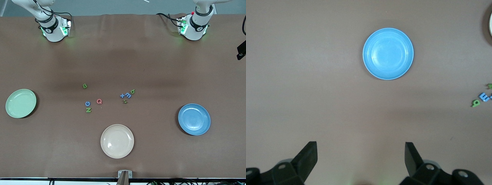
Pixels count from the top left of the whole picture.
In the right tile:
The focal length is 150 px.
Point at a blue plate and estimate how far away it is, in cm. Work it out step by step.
Pixel: (388, 54)
Endpoints: (388, 27), (388, 79)
Size in pixels = 79 - 27 = 52 px
Real size ≈ 20.2 cm
Depth = focal length * real size / size in pixels = 150 * 20.2 / 52 = 58.3 cm
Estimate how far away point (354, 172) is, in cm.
69.2
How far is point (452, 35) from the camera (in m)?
0.591
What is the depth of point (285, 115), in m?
0.667
